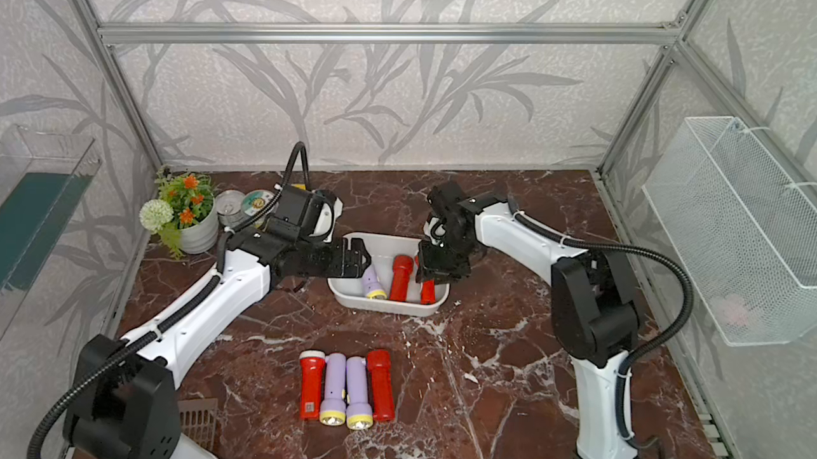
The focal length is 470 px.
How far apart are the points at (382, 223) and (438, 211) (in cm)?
30.7
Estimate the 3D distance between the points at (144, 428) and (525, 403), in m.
0.68
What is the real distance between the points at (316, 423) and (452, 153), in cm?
74.9
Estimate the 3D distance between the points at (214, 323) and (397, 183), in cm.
76.6
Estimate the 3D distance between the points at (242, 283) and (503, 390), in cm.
57.6
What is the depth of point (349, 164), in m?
1.27
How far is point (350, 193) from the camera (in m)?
1.19
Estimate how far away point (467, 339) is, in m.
0.94
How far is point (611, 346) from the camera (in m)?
0.58
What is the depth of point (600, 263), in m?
0.60
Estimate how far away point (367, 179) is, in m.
1.22
